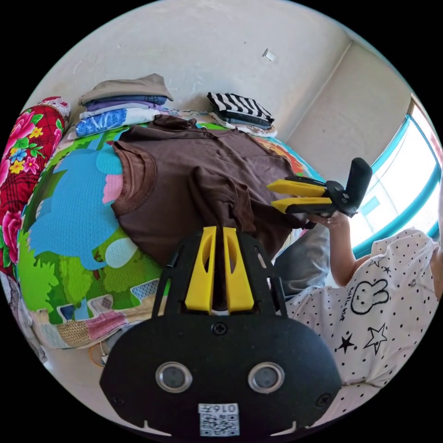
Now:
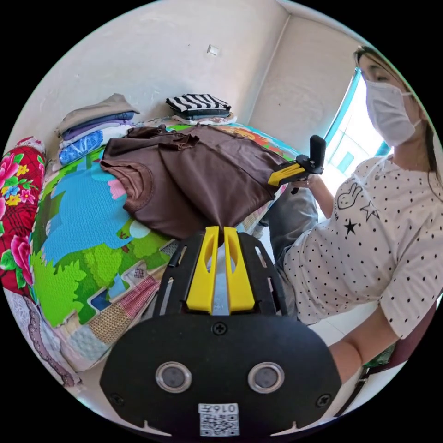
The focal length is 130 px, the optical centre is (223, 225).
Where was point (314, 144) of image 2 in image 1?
moved
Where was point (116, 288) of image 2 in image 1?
[82, 312]
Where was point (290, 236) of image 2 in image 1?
[292, 285]
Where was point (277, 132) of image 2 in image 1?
[313, 159]
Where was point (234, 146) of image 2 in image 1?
[264, 164]
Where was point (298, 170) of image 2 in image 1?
moved
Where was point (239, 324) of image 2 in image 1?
on the gripper
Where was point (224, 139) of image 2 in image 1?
[255, 153]
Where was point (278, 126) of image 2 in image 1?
[316, 153]
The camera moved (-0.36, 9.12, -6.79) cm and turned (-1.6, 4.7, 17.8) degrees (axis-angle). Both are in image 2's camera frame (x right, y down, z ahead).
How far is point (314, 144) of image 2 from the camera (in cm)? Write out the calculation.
In image 1: it moved, so can't triangulate
Depth by eye ≈ 26.0 cm
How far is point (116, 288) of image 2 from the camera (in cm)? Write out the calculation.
In image 1: (82, 312)
Lens distortion: too large to triangulate
Depth by eye ≈ 15.1 cm
